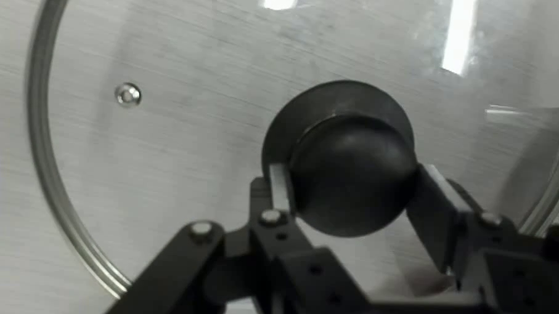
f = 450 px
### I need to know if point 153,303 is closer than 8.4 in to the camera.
yes

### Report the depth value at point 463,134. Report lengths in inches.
15.8 in from the camera.

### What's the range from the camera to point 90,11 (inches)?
About 12.1 in from the camera.

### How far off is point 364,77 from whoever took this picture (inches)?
That's 14.4 in.

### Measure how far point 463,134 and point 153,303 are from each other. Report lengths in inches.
approx 14.3 in

